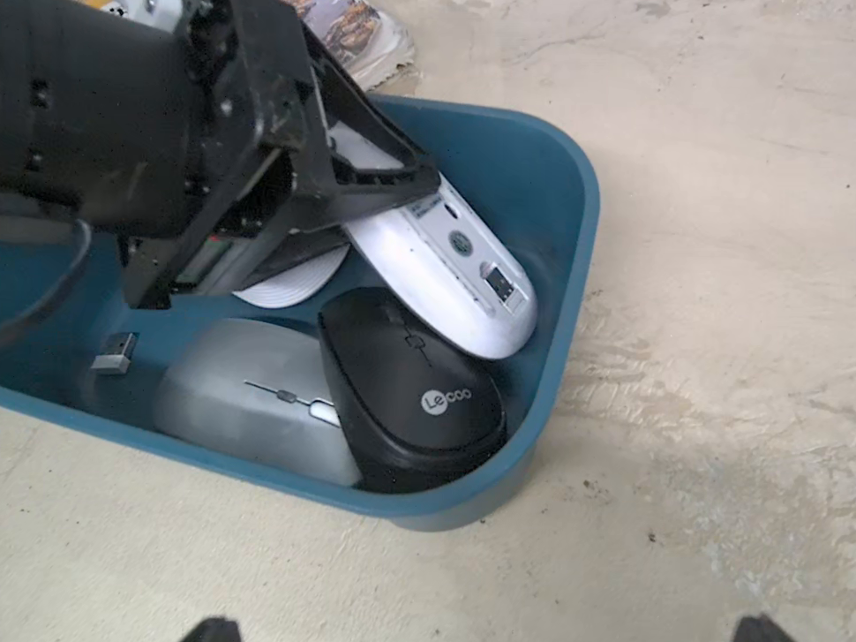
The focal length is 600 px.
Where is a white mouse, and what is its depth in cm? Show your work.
Position in the image: (453, 273)
Edges: (409, 307), (493, 233)
Apparent size = √((493 − 409)² + (307 − 233)²) = 112 px
Real size ≈ 4.8 cm
Depth = focal length × real size ÷ apparent size = 600 × 4.8 ÷ 112 = 25.7 cm
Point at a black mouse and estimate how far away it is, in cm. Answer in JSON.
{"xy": [409, 392], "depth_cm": 22.4}
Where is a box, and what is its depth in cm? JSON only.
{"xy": [554, 224], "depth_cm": 26.9}
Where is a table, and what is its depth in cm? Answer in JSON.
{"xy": [841, 343], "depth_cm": 25.4}
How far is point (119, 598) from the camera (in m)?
0.234
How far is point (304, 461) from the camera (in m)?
0.229
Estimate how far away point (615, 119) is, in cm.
34.3
